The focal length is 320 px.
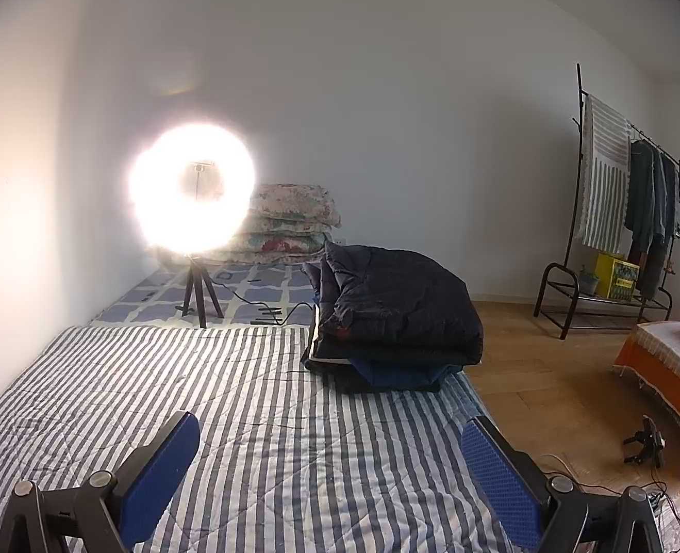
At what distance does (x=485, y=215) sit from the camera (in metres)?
1.80

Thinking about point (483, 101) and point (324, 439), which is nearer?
point (324, 439)

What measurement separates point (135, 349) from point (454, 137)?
182.1cm

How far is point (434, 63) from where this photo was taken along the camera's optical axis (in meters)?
1.50

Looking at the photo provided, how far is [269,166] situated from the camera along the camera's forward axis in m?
1.64

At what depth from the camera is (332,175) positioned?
5.512ft

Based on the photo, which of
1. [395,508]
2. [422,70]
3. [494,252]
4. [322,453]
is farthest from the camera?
[494,252]

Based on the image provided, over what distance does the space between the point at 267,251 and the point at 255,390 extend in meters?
0.90

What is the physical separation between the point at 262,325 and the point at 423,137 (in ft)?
4.69

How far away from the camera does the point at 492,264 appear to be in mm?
1904

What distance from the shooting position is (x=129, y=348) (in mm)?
571

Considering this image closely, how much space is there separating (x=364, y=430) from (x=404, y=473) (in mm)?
94

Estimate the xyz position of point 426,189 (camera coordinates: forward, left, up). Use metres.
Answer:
(1.736, -0.494, 0.507)

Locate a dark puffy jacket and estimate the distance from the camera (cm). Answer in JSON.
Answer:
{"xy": [398, 306], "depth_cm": 51.9}

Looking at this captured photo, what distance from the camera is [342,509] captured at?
0.977ft

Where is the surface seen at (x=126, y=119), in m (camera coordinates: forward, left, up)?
(0.830, 0.724, 0.578)

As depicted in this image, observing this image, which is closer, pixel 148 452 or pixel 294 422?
pixel 148 452

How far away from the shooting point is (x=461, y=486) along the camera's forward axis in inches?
12.81
